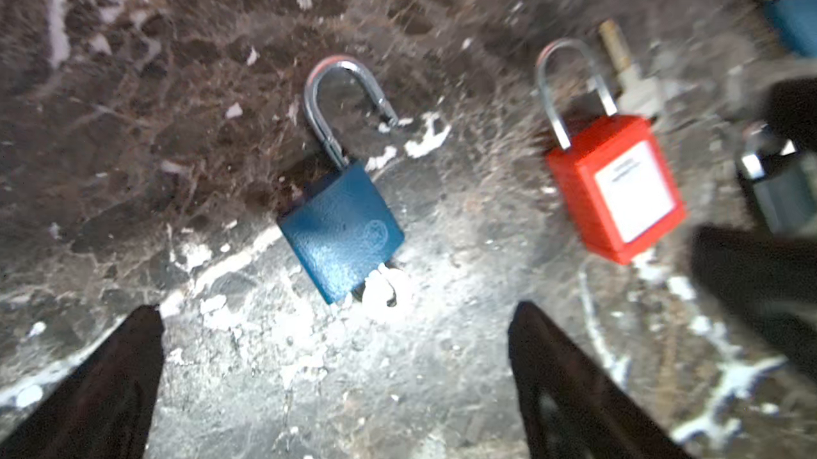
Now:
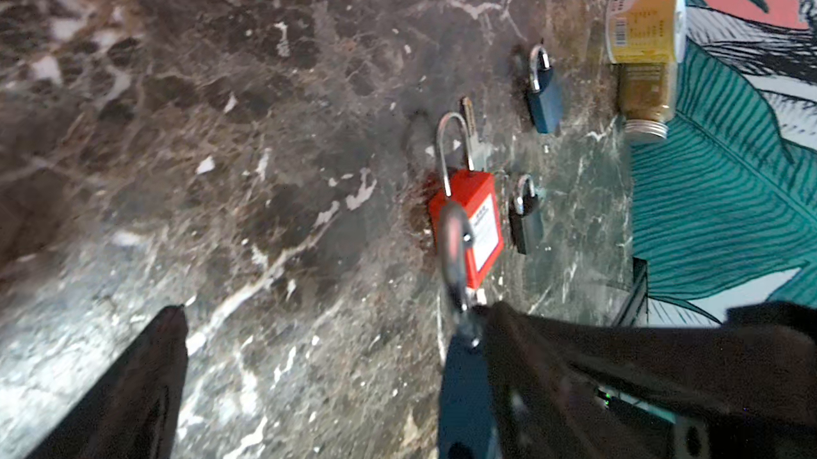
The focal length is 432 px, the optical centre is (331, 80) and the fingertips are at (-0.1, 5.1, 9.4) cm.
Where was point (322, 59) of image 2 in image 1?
[354, 4]
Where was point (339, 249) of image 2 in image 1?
[401, 197]
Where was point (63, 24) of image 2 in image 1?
[107, 11]
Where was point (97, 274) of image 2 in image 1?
[151, 192]
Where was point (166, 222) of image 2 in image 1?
[202, 157]
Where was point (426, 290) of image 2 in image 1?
[555, 261]
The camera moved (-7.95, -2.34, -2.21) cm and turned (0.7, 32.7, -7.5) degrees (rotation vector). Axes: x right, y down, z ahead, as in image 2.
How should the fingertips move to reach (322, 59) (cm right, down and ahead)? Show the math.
Match in image 1: (354, 4)
Lens distortion: small
With the camera's turn undone = (354, 4) rotated by (-0.7, -32.7, 7.5) degrees = (98, -15)
Parallax in x = 98 - 322 = -224 px
Pixels from centre = 98 - 331 = -233 px
Depth = (focal length × move right - pixels from centre × move ahead) / parallax = (432 × (-7.95) - (-233) × (-2.21)) / (-224) = (-3434.4 - 514.93) / (-224) = -3949.33 / (-224) = 17.6 cm
Right of the camera = (x - centre x) × depth / focal length = (322 - 331) × 17.6 / 432 = -0.4 cm
Down from the camera = (y - centre y) × depth / focal length = (59 - 80) × 17.6 / 432 = -0.9 cm
From the fingertips = (right, down, depth) - fingertips = (-0.4, -0.9, 17.6) - (-0.1, 5.1, 9.4) = (-0.3, -6.0, 8.2) cm
Would the fingertips close on that exact spot? no
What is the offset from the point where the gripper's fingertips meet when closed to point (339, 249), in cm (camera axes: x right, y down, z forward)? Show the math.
Match in image 1: (401, 197)
Lens distortion: small
With the camera's turn undone = (401, 197) rotated by (-0.7, -32.7, 7.5) degrees = (125, 205)
Parallax in x = 125 - 339 = -214 px
Pixels from centre = 125 - 331 = -206 px
Depth = (focal length × move right - pixels from centre × move ahead) / parallax = (432 × (-7.95) - (-206) × (-2.21)) / (-214) = (-3434.4 - 455.26) / (-214) = -3889.66 / (-214) = 18.2 cm
Right of the camera ≈ 0.3 cm
Down from the camera ≈ 6.6 cm
From the fingertips = (right, down, depth) - fingertips = (0.3, 6.6, 18.2) - (-0.1, 5.1, 9.4) = (0.4, 1.5, 8.8) cm
Would the fingertips close on that exact spot? no
